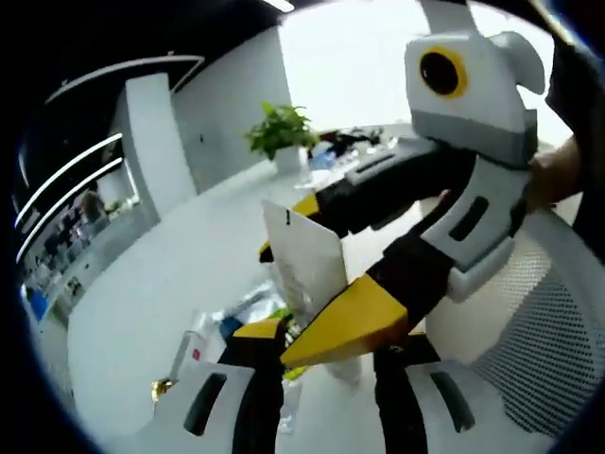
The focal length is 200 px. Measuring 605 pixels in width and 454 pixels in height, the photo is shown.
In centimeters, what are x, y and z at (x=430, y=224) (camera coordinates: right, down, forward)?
(4.1, -0.3, 6.8)

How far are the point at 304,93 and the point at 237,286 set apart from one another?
2.308 metres

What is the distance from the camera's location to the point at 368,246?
1.154 feet

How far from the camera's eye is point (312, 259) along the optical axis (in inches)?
2.86

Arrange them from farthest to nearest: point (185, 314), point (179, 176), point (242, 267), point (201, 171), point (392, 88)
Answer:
point (201, 171), point (179, 176), point (392, 88), point (242, 267), point (185, 314)

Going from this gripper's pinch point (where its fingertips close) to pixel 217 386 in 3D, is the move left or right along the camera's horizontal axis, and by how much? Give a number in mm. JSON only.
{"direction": "left", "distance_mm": 34}

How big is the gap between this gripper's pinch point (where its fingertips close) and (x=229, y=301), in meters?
0.234

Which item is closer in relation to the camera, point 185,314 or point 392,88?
point 185,314

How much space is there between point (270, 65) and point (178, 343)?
267.8 cm

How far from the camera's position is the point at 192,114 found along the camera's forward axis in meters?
2.194

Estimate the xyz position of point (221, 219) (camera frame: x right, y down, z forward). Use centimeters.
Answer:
(-33.1, -4.5, 60.8)

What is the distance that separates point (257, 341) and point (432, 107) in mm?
144

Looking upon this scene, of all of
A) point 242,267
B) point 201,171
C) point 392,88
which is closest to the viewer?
point 242,267

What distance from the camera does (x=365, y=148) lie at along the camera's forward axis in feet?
2.915

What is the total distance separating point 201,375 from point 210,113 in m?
3.147

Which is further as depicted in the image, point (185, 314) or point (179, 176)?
point (179, 176)

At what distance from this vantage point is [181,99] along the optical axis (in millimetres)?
2062

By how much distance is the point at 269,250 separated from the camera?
0.117 m

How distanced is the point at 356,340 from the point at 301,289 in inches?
1.60

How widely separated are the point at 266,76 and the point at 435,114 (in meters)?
2.624

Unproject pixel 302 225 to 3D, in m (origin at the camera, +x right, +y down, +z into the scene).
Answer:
(-0.007, -0.003, 0.071)

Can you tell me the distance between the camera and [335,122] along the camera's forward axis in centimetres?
200.9

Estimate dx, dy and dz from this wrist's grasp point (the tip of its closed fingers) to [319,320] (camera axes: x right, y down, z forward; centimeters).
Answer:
(0.2, -2.0, -5.8)

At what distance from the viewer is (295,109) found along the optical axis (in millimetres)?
864

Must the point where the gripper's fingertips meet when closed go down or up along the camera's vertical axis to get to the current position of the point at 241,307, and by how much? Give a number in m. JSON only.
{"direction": "down", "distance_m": 0.063}

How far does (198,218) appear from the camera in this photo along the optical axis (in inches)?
26.93

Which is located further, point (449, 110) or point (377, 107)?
point (377, 107)
